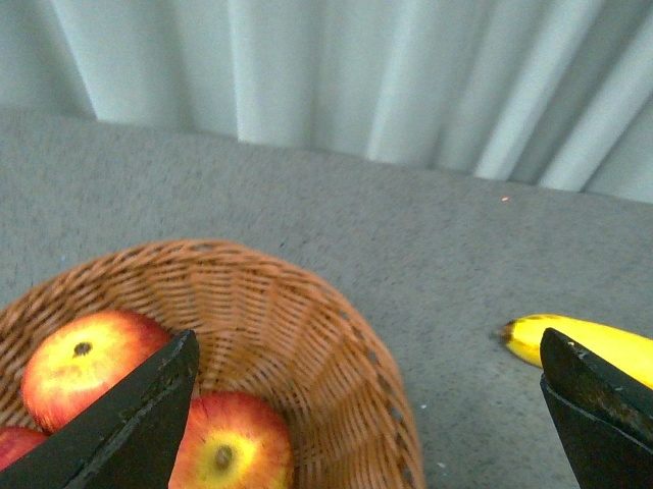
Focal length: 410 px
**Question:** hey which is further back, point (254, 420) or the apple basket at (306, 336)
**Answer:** the apple basket at (306, 336)

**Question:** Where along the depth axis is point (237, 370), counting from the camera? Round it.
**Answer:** 26 cm

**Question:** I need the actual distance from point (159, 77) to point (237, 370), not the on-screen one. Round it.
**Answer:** 32 cm

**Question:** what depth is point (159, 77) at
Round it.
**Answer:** 42 cm

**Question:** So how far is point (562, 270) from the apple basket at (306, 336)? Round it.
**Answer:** 25 cm

